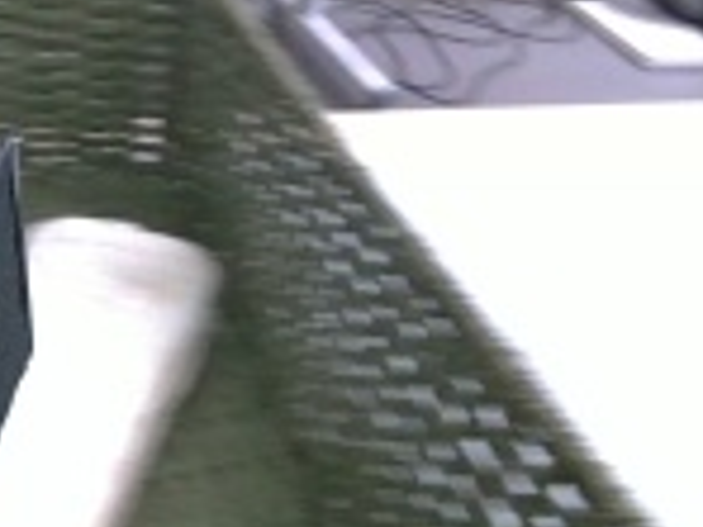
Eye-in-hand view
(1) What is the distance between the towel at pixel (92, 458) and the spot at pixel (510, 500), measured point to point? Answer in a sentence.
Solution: Taking depth into account, the towel at pixel (92, 458) and the spot at pixel (510, 500) are 14.7 centimeters apart.
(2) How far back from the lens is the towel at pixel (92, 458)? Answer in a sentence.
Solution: Along the camera's viewing axis, the towel at pixel (92, 458) is 32.9 centimeters out.
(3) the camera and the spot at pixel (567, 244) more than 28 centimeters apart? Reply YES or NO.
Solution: YES
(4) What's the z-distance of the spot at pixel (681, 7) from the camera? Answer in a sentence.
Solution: The spot at pixel (681, 7) lies at roughly 264.5 centimeters from the camera.
